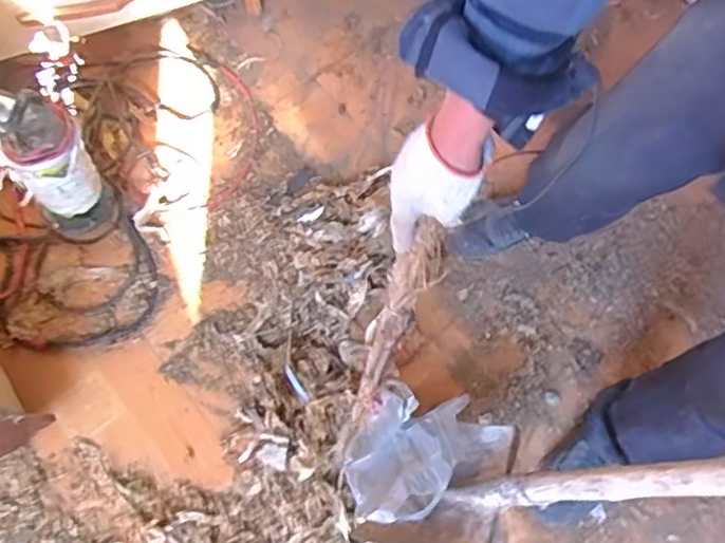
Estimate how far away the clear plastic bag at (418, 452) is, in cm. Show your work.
Endpoints: (345, 451), (509, 451)
Actual span ≈ 25.1 cm
Apparent span = 509 - 345 = 164 px
Focal length ≈ 610 px
Distance = focal length · actual span / apparent span = 610 · 25.1 / 164 = 93.4 cm
